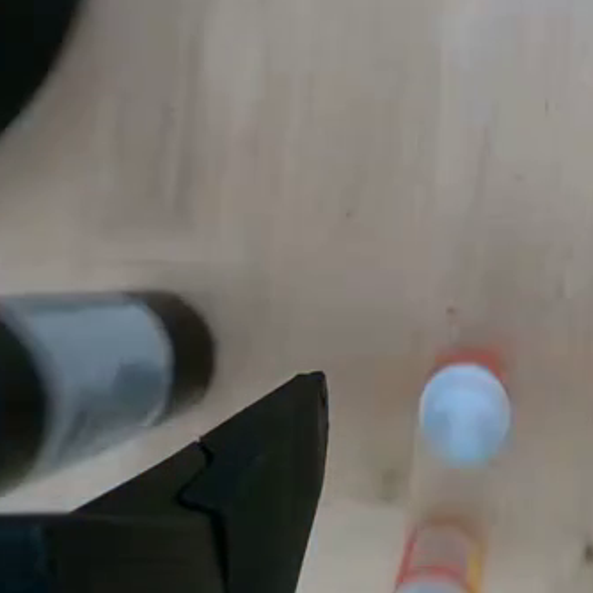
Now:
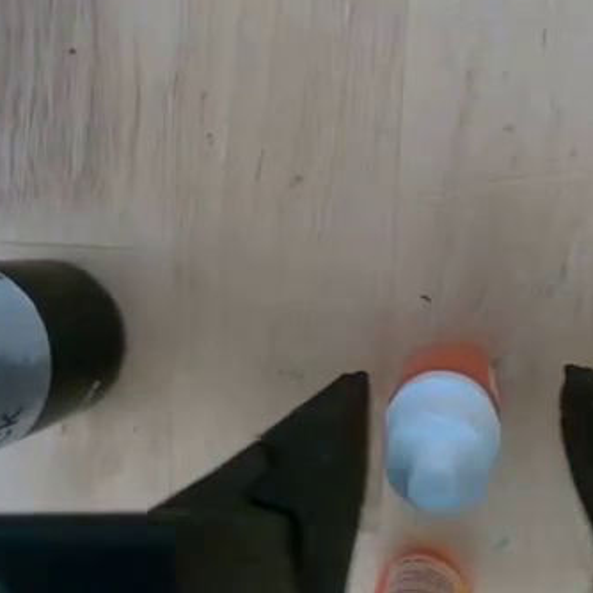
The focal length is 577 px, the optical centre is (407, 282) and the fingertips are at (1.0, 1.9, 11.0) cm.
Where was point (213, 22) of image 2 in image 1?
[285, 90]
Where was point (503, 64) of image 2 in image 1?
[513, 127]
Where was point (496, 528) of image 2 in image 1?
[505, 500]
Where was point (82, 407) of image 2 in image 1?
[191, 403]
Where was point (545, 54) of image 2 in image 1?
[547, 118]
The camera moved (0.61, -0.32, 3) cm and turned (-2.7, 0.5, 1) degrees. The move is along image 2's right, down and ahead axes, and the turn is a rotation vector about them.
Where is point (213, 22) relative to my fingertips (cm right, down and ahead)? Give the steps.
Match in image 1: (285, 90)
Lens distortion: small
Corrected for the turn = (285, 90) rotated by (2.7, -0.5, -1) degrees = (274, 61)
Disparity in x = 274 - 213 = 61 px
Pixels from centre = 274 - 407 = -133 px
Depth = (focal length * move right - pixels from centre * move ahead) / disparity = (577 * 0.61 - (-133) * 3) / 61 = (351.97 - (-399)) / 61 = 750.97 / 61 = 12.3 cm
Right of the camera = (x - centre x) * depth / focal length = (213 - 407) * 12.3 / 577 = -4.1 cm
Down from the camera = (y - centre y) * depth / focal length = (22 - 282) * 12.3 / 577 = -5.5 cm
Offset = (right, down, depth) - fingertips = (-4.1, -5.5, 12.3) - (1.0, 1.9, 11.0) = (-5.1, -7.4, 1.3) cm
Between the fingers? no
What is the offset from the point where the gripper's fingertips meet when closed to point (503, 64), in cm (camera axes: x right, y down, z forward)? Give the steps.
Match in image 1: (513, 127)
Lens distortion: small
Corrected for the turn = (513, 127) rotated by (2.7, -0.5, -1) degrees = (506, 96)
Disparity in y = 96 - 64 = 32 px
Pixels from centre = 96 - 282 = -186 px
Depth = (focal length * move down - pixels from centre * move ahead) / disparity = (577 * (-0.32) - (-186) * 3) / 32 = (-184.64 - (-558)) / 32 = 373.36 / 32 = 11.7 cm
Right of the camera = (x - centre x) * depth / focal length = (503 - 407) * 11.7 / 577 = 1.9 cm
Down from the camera = (y - centre y) * depth / focal length = (64 - 282) * 11.7 / 577 = -4.4 cm
Offset = (right, down, depth) - fingertips = (1.9, -4.4, 11.7) - (1.0, 1.9, 11.0) = (0.9, -6.3, 0.7) cm
Between the fingers? no
